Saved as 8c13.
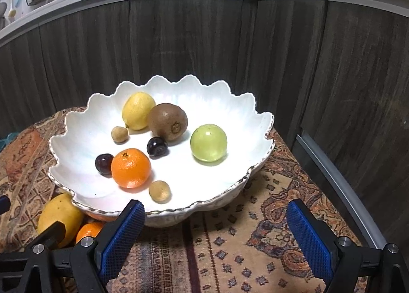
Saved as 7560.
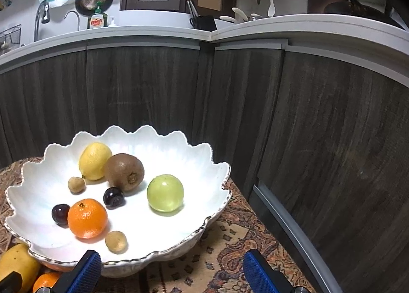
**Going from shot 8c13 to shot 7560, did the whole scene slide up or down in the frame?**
down

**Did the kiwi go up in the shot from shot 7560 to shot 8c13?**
yes

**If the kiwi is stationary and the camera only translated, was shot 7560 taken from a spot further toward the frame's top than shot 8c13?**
yes

